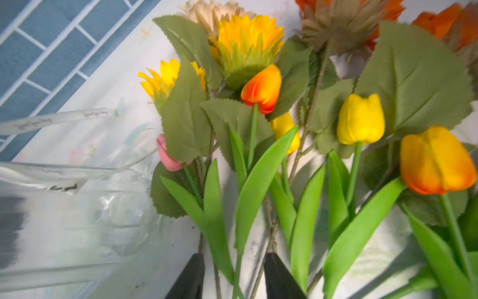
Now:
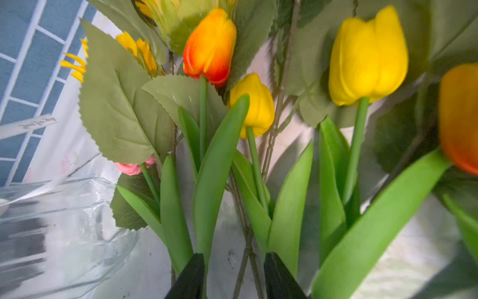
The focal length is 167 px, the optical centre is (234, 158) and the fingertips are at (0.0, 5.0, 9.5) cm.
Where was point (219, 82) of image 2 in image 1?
[267, 112]
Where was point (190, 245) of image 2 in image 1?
[224, 235]
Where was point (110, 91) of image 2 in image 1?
[182, 103]
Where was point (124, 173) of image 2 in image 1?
[165, 168]
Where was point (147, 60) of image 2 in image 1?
[202, 83]
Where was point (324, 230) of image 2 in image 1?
[333, 222]
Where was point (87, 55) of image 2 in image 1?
[176, 76]
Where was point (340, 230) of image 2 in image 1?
[345, 222]
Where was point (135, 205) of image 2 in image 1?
[179, 197]
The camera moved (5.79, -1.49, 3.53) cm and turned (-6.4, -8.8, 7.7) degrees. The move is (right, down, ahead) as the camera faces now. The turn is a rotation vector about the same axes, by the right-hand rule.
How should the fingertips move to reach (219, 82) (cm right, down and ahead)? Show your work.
Same point in image 1: (267, 112)
Lens distortion: small
With the camera's turn undone = (267, 112) rotated by (6.4, 8.8, -7.7) degrees = (288, 83)
Shift in x = 288 - 219 = 69 px
Pixels from centre = 288 - 234 = 54 px
Depth = (focal length * move right - pixels from centre * move ahead) / shift = (167 * 5.79 - 54 * 3.53) / 69 = (966.93 - 190.62) / 69 = 776.31 / 69 = 11.3 cm
Right of the camera ≈ -1.0 cm
Down from the camera ≈ -4.7 cm
Offset = (right, down, depth) - fingertips = (-1.0, -4.7, 11.3) - (0.0, 5.0, 9.5) = (-1.0, -9.7, 1.8) cm
Between the fingers? no
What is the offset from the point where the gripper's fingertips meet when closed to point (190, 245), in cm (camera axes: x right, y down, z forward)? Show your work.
Same point in image 1: (224, 235)
Lens distortion: small
With the camera's turn undone = (224, 235) rotated by (6.4, 8.8, -7.7) degrees = (258, 213)
Shift in x = 258 - 190 = 68 px
Pixels from centre = 258 - 234 = 24 px
Depth = (focal length * move right - pixels from centre * move ahead) / shift = (167 * 5.79 - 24 * 3.53) / 68 = (966.93 - 84.72) / 68 = 882.21 / 68 = 13.0 cm
Right of the camera ≈ -3.4 cm
Down from the camera ≈ 6.3 cm
Offset = (right, down, depth) - fingertips = (-3.4, 6.3, 13.0) - (0.0, 5.0, 9.5) = (-3.4, 1.3, 3.5) cm
Between the fingers? no
